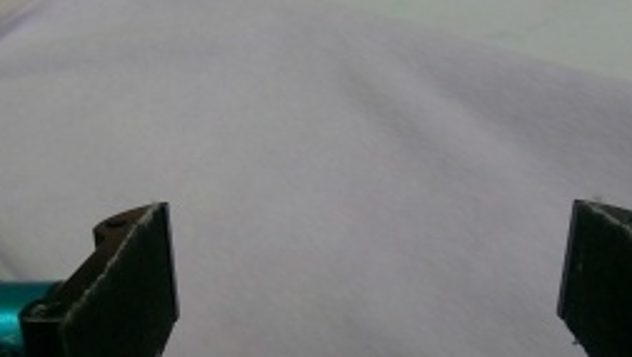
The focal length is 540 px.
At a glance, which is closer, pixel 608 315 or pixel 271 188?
pixel 608 315

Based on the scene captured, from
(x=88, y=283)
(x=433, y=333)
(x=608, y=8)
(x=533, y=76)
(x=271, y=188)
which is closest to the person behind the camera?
(x=88, y=283)

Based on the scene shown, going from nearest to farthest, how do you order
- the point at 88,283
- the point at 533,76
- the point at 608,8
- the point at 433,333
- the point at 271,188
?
the point at 88,283, the point at 433,333, the point at 271,188, the point at 533,76, the point at 608,8

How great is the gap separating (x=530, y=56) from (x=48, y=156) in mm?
223

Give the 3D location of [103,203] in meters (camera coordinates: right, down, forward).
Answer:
(-0.086, 0.010, 0.219)

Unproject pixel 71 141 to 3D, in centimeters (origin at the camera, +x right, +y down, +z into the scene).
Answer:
(-11.4, -1.7, 25.2)

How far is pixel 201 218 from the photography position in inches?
8.10

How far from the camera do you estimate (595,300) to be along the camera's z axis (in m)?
0.09

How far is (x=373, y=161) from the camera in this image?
215mm

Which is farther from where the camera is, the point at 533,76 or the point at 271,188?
the point at 533,76

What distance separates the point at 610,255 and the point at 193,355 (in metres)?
0.12

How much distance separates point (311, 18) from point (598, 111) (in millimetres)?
152

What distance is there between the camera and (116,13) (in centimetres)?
33.6

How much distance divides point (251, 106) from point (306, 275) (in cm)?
9.9

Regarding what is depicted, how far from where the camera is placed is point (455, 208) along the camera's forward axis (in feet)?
0.63

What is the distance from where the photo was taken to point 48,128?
0.859 ft

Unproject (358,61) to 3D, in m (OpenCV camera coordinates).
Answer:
(0.020, -0.056, 0.264)

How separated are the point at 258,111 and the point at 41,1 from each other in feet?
0.69

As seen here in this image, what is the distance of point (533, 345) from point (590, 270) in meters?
0.07

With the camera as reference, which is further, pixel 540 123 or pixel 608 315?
pixel 540 123

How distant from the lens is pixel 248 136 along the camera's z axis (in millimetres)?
236

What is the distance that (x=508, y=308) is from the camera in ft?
0.53

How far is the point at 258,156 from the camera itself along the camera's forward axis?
22.6cm
